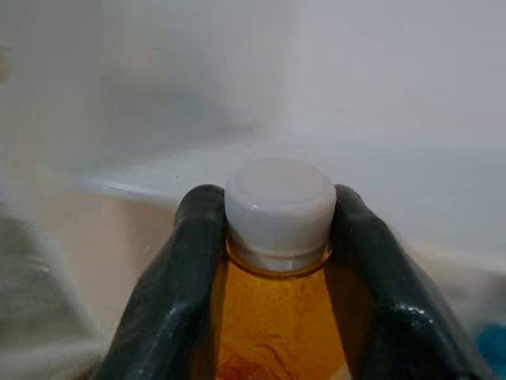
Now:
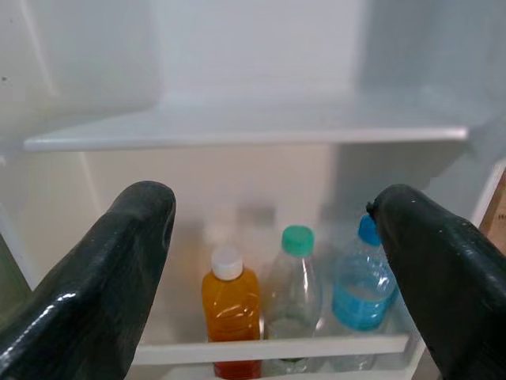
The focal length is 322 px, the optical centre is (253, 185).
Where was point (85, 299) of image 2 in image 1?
on the gripper
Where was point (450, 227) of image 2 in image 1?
on the gripper
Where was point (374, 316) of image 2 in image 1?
out of view
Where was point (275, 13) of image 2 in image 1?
out of view
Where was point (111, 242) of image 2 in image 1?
on the gripper
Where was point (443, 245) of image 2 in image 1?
on the gripper
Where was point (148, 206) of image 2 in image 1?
on the gripper
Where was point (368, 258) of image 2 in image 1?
out of view
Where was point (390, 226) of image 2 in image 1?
on the gripper
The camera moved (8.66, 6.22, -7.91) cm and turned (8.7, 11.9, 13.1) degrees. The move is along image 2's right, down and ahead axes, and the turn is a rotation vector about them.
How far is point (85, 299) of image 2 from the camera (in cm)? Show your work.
In image 1: it moves with the camera, so can't triangulate
Estimated depth ≈ 5.6 cm
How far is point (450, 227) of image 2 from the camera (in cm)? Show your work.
In image 1: it moves with the camera, so can't triangulate
Estimated depth ≈ 7.1 cm
